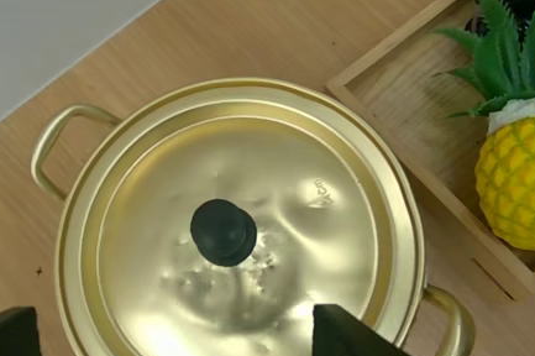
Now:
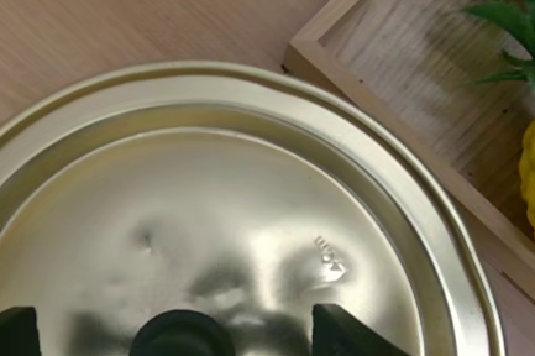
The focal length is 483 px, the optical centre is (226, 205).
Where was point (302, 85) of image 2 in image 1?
[316, 94]
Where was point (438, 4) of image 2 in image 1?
[434, 70]
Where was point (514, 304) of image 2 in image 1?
[481, 284]
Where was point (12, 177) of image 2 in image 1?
[148, 132]
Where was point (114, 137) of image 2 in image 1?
[206, 116]
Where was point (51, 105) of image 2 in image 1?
[175, 95]
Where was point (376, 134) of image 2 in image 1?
[358, 123]
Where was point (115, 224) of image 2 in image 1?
[200, 162]
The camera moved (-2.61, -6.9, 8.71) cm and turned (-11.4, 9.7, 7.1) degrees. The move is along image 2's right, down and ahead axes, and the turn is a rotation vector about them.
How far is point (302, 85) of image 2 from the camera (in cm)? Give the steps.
Same point in image 1: (316, 94)
Lens distortion: small
With the camera's turn undone = (316, 94) rotated by (11.4, -9.7, -7.1) degrees = (215, -17)
Shift in y = -17 - 85 = -102 px
Pixels from centre = -17 - 205 = -222 px
Depth = (focal length * move down - pixels from centre * move ahead) / shift = (483 * (-6.9) - (-222) * 8.71) / (-102) = (-3332.7 - (-1933.62)) / (-102) = -1399.08 / (-102) = 13.7 cm
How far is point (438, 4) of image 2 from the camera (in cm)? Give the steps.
Same point in image 1: (434, 70)
Lens distortion: small
With the camera's turn undone = (434, 70) rotated by (11.4, -9.7, -7.1) degrees = (331, -51)
Shift in x = 331 - 438 = -107 px
Pixels from centre = 331 - 226 = 105 px
Depth = (focal length * move right - pixels from centre * move ahead) / shift = (483 * (-2.61) - 105 * 8.71) / (-107) = (-1260.63 - 914.55) / (-107) = -2175.18 / (-107) = 20.3 cm
